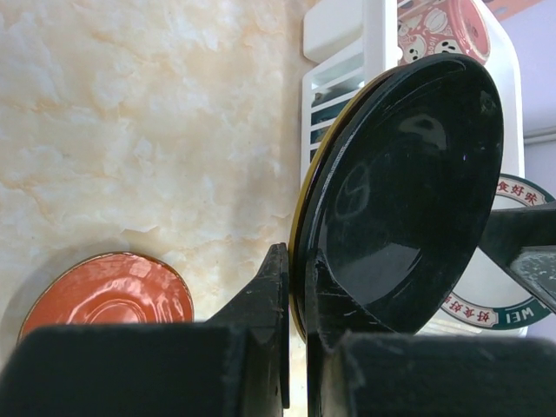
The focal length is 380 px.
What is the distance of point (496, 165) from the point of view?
0.20 m

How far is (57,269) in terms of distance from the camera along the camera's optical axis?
275mm

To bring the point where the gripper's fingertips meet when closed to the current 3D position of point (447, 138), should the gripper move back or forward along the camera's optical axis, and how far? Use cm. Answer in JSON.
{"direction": "forward", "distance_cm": 4.1}

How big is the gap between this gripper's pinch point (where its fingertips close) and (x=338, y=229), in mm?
28

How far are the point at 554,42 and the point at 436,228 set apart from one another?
641 millimetres

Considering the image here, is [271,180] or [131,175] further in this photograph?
[271,180]

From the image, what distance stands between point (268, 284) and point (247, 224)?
279 mm

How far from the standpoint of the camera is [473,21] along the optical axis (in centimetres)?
39.2

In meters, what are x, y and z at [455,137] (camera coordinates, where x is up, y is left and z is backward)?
(0.037, -0.093, -0.190)

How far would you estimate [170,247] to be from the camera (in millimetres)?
328

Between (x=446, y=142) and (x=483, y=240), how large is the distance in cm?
8.5

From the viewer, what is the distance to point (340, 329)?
7.3 cm

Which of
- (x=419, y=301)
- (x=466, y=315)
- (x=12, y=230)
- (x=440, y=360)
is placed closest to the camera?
(x=440, y=360)

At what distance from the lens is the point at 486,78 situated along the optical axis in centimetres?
16.7

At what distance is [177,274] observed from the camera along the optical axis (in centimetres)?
31.2

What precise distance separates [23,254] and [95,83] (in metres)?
0.14

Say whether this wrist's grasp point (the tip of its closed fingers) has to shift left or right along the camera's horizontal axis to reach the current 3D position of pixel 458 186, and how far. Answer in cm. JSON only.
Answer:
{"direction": "right", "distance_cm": 9.4}

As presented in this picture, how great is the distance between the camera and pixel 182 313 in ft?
1.03

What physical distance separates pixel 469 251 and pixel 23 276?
291 mm

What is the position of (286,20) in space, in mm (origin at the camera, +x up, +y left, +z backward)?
(216, -10, -430)

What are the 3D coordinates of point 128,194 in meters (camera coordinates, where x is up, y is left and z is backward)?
(0.012, 0.120, -0.309)

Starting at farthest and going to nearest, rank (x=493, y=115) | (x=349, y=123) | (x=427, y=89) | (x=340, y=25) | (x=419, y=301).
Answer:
(x=340, y=25) > (x=419, y=301) > (x=493, y=115) > (x=427, y=89) > (x=349, y=123)

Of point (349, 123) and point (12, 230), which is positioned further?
point (12, 230)

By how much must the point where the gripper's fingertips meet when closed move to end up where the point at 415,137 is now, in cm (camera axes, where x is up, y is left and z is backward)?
(5.4, -5.9, -3.2)

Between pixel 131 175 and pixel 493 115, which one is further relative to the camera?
pixel 131 175

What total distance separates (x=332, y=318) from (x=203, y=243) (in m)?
0.28

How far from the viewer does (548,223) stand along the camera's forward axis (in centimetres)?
23.3
